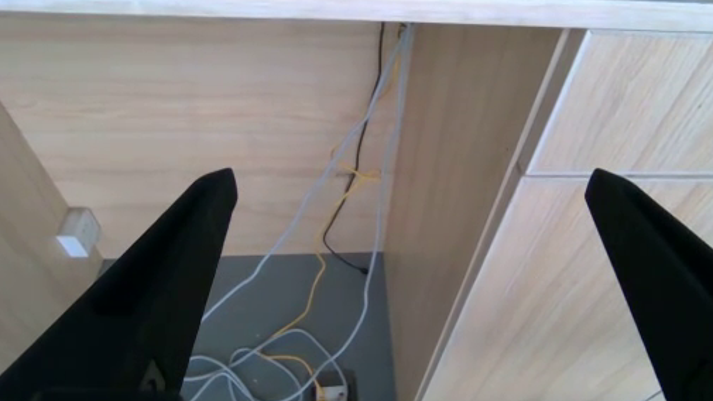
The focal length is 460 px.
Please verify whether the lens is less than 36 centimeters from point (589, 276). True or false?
false
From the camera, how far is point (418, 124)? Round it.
79 centimeters
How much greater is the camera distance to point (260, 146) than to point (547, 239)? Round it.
60 centimeters
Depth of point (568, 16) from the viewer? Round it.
26 centimeters
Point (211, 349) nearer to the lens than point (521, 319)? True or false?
false
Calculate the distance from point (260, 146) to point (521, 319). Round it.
67 centimeters
